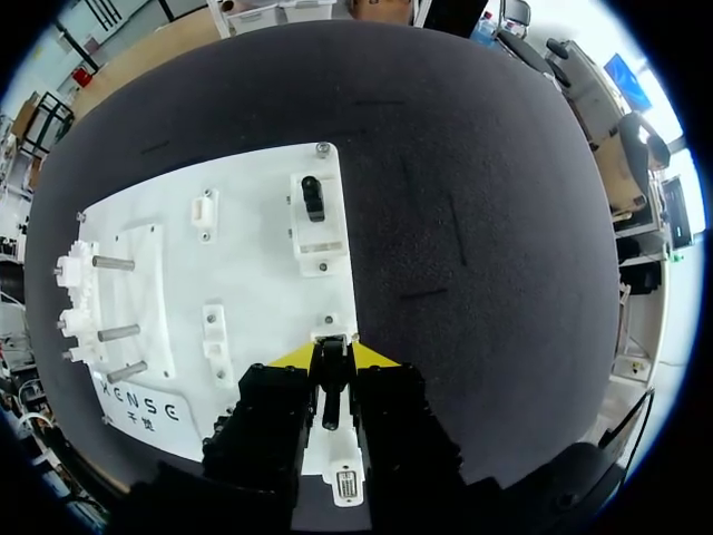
Prompt: Is the board at column 257, row 262 more distant from the camera than 9cm?
(1) Yes (2) No
Response: (1)

Prompt: Tell which is farther away: the spot at pixel column 194, row 196 or the slim black connector at column 331, row 388.
(1) the spot at pixel column 194, row 196 (2) the slim black connector at column 331, row 388
Response: (1)

Prompt: Which is the closer of the two, the spot at pixel column 408, row 66 or the spot at pixel column 459, row 431?
(1) the spot at pixel column 459, row 431 (2) the spot at pixel column 408, row 66
Response: (1)

Prompt: Estimate the distance between the camera and the spot at pixel column 242, row 346.
(1) 34.1cm (2) 21.6cm (3) 53.7cm (4) 13.7cm
Response: (4)

Prompt: The slim black connector at column 331, row 388 to the spot at pixel column 277, row 89, how far?
(1) 22.7cm (2) 14.3cm (3) 9.0cm (4) 5.7cm
Response: (1)

